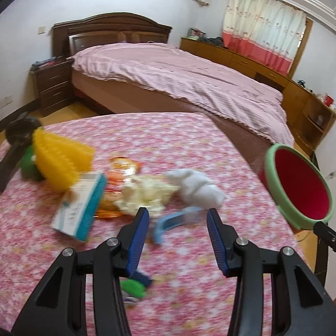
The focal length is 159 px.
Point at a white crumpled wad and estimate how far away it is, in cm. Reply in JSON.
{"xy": [197, 186], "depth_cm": 20.4}
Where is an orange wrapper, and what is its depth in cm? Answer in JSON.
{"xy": [123, 168], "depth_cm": 21.6}
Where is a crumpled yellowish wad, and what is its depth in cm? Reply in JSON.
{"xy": [145, 193], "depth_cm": 17.6}
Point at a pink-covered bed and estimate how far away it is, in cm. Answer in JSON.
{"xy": [182, 77], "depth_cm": 84.6}
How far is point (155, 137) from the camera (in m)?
0.311
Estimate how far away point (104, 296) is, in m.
0.041
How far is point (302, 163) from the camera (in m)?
0.382
